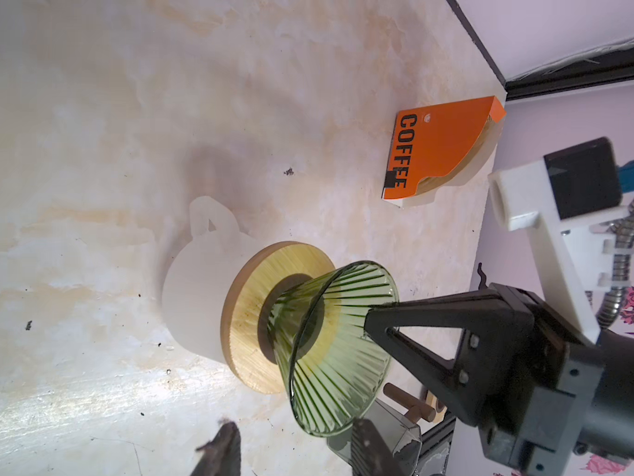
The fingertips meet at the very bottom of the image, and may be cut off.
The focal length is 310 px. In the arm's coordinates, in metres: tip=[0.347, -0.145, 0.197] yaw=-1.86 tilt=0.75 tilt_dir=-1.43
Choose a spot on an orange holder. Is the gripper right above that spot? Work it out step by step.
Orange holder: pixel (436, 150)
Where the gripper would land: (128, 302)
Error right in the picture ~ 0.336 m
Error up in the picture ~ 0.130 m
Picture right, in the arm's axes = (cos(yaw), sin(yaw)) = (cos(-1.86), sin(-1.86)) = (-0.285, -0.958)
Picture up, in the arm's axes = (-sin(yaw), cos(yaw)) = (0.958, -0.285)
Move = error right * picture right + error up * picture up = 0.336 * (-0.285, -0.958) + 0.130 * (0.958, -0.285) = (0.029, -0.359) m
New position = tip + move = (0.347, -0.145) + (0.029, -0.359) = (0.376, -0.504) m
Length of the move = sqrt(0.029**2 + (-0.359)**2) = 0.360 m
Lined up (within 0.02 m)? 0.360 >= 0.02, so no
